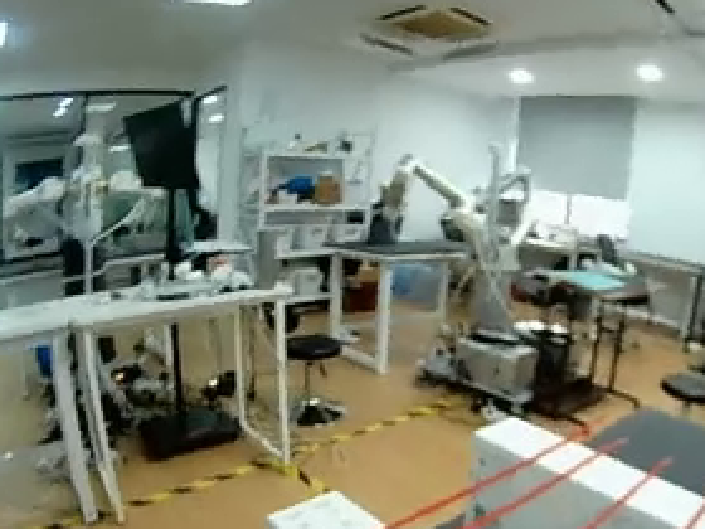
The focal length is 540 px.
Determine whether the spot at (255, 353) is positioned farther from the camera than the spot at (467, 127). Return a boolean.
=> false
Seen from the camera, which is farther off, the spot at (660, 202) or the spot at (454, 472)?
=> The spot at (660, 202), I'd say.
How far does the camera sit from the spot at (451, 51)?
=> 4.82 meters from the camera.
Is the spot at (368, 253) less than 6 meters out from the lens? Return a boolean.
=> true
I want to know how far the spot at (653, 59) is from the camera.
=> 3.72 meters from the camera.
